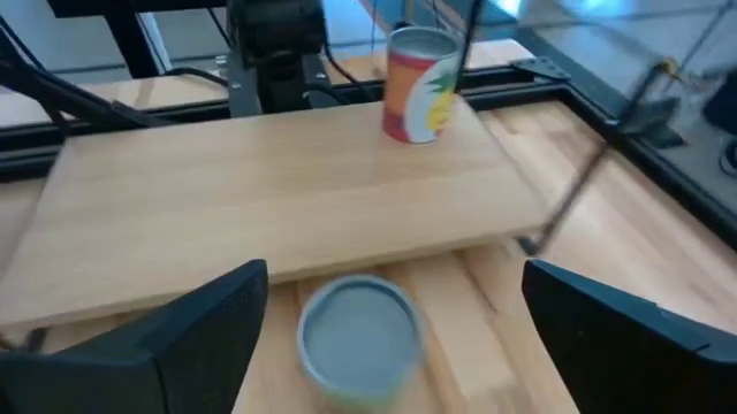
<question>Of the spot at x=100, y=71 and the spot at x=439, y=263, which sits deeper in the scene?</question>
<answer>spot at x=100, y=71</answer>
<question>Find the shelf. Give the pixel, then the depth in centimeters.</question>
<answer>x=276, y=196, 29.9cm</answer>
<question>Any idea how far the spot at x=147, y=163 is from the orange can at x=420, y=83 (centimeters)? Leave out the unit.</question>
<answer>24.2</answer>
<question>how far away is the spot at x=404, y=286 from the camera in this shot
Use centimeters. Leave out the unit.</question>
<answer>30.0</answer>
